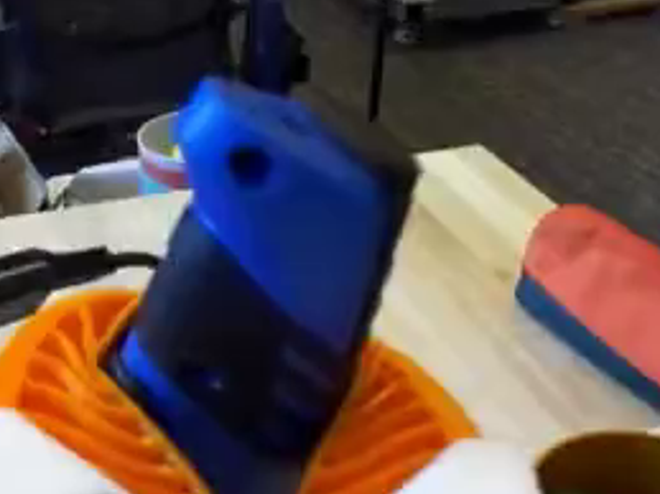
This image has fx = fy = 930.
depth from camera for the spot at (437, 126) Answer: The camera is 138.9 inches from the spot at (437, 126).
Please report the distance between the lens and the spot at (115, 248). Answer: The spot at (115, 248) sits about 33.9 inches away.
What depth does the camera see the spot at (64, 266) at? Answer: About 12.6 inches from the camera.
The spot at (136, 179) or the spot at (531, 429): which one is nearer the camera? Answer: The spot at (531, 429) is the nearer one.
